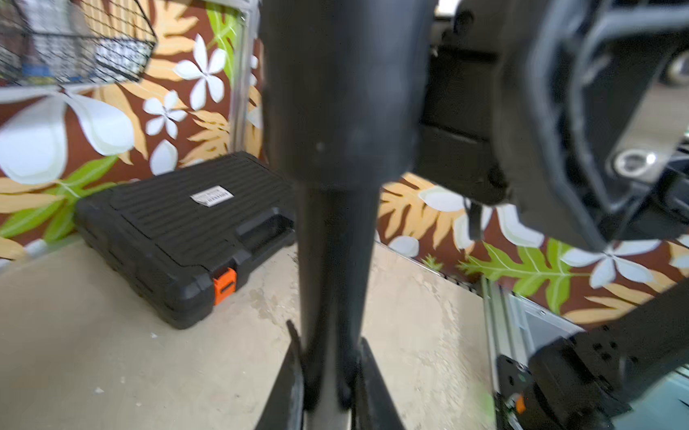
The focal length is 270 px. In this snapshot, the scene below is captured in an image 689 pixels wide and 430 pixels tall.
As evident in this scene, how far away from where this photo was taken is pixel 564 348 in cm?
36.3

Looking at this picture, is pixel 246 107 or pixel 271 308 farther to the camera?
pixel 246 107

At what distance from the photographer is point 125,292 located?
39.9cm

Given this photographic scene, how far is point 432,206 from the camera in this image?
0.660 meters

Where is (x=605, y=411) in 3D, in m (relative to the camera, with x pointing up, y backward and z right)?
(-0.201, -0.324, 0.285)

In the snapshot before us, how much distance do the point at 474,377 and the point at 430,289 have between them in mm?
169

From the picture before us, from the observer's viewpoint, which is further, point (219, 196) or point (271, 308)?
point (219, 196)

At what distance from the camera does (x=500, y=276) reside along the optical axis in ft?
2.221

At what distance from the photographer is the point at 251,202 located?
1.732 feet

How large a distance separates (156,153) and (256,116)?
272mm

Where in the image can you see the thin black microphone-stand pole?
(336, 255)

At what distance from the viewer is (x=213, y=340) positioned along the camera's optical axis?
387mm

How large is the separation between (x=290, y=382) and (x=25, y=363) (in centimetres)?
44.1

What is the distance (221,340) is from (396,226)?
1.548ft

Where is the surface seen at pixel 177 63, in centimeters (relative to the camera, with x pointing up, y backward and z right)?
(28.8, -52.2, -33.8)

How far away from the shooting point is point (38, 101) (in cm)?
35.4

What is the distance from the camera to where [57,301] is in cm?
36.2

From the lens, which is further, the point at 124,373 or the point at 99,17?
the point at 99,17

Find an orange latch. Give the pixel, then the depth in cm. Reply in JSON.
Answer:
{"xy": [225, 286], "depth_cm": 40.4}
